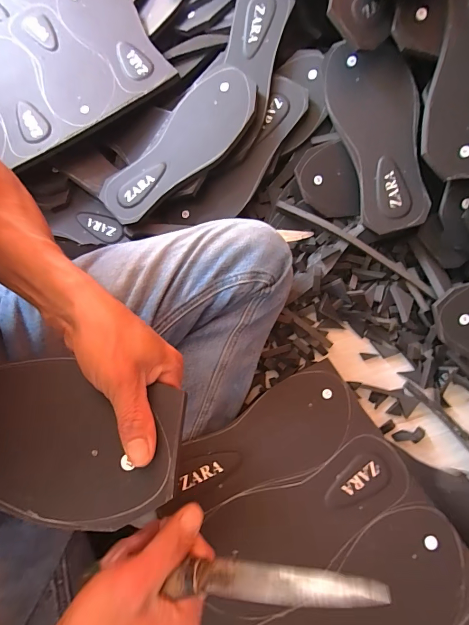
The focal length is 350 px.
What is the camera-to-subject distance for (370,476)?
377 millimetres

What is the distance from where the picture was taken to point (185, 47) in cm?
50.7

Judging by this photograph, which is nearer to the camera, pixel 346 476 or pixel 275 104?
pixel 346 476

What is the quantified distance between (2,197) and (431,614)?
520 mm

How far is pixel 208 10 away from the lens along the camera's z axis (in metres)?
0.498

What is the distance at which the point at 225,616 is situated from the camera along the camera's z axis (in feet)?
1.038

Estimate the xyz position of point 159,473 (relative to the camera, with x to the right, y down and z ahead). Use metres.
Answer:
(-0.049, 0.106, 0.231)

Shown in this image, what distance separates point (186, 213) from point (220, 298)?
196 mm

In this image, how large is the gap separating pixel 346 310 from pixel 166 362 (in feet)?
0.986

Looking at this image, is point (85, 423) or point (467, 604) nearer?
point (85, 423)

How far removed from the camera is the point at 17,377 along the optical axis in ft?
0.832

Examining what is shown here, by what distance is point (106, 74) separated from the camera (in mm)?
493

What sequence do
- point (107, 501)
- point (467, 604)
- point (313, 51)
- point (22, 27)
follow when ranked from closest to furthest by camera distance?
point (107, 501) < point (467, 604) < point (313, 51) < point (22, 27)

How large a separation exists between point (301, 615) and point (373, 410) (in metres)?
0.243

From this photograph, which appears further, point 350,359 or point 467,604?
point 350,359

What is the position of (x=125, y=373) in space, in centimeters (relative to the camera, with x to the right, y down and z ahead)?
(-7.1, 4.0, 22.9)

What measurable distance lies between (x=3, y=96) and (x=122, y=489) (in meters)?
0.566

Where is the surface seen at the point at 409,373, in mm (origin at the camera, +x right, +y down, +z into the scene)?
(236, 83, 470)

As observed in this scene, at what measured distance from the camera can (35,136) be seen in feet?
1.557

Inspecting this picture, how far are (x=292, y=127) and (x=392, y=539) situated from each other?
0.496 metres

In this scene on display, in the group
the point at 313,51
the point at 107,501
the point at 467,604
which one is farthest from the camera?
the point at 313,51

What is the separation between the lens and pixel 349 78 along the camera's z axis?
456 millimetres

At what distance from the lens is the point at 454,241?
1.470ft
